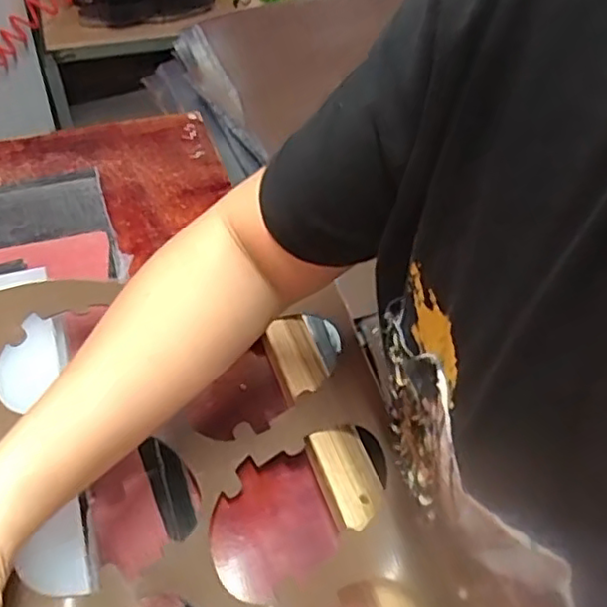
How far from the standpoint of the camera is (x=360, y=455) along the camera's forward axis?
0.43m

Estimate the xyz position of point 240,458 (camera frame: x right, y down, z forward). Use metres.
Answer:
(-0.042, 0.104, 0.440)

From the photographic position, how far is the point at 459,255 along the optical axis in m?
0.25

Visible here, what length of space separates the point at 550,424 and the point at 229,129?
876 mm

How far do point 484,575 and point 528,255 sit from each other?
0.12 meters

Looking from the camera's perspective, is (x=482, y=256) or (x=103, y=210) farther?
(x=103, y=210)

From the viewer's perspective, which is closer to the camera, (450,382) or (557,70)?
(557,70)

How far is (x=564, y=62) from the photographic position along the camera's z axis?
0.21 m

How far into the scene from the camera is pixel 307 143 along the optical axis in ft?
1.01

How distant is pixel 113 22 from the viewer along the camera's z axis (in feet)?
4.75

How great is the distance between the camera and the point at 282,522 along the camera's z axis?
1.394 ft

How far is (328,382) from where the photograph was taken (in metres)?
0.45

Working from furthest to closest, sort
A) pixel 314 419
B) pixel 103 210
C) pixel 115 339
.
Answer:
pixel 103 210, pixel 314 419, pixel 115 339

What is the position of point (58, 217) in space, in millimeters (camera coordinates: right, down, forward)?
(-234, -82, 607)

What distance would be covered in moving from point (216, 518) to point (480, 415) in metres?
0.23

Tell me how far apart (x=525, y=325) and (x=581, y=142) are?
0.205 feet

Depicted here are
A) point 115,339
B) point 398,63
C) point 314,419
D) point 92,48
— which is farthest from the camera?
point 92,48

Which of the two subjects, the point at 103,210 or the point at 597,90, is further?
the point at 103,210

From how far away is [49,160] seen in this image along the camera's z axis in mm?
685

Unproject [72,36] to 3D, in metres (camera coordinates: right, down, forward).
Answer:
(-0.542, -0.626, 1.473)

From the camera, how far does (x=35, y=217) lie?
602mm

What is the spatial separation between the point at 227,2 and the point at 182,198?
126.5 cm

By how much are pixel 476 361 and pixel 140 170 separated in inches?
20.30
